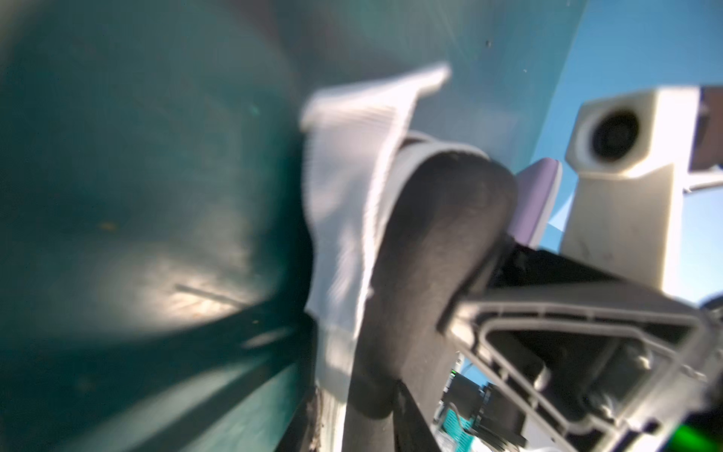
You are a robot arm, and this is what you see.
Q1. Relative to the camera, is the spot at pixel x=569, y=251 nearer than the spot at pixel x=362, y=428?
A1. no

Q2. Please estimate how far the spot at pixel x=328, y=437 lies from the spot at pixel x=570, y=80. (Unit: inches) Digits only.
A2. 28.4

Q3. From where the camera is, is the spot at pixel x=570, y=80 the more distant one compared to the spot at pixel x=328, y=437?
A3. yes

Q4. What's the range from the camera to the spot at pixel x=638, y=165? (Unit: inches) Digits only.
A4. 4.0

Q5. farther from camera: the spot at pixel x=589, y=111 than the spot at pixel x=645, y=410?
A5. yes

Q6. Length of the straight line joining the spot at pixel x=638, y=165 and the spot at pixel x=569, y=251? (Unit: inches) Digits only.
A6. 1.9

